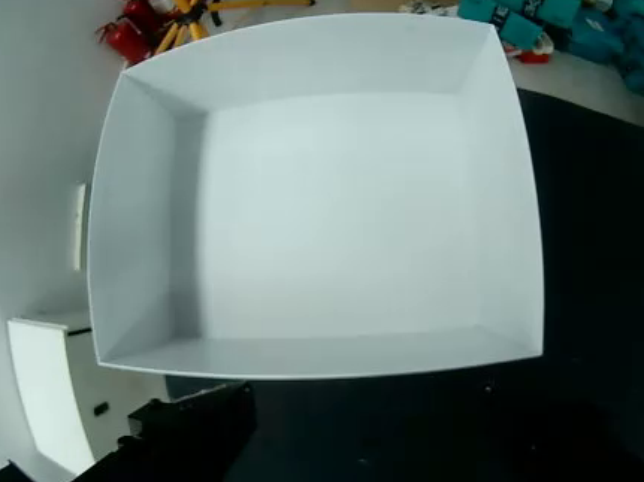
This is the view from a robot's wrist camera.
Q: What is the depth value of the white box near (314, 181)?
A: 35.8 cm
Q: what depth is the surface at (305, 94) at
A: 36.9 cm
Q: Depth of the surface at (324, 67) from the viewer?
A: 31.2 cm
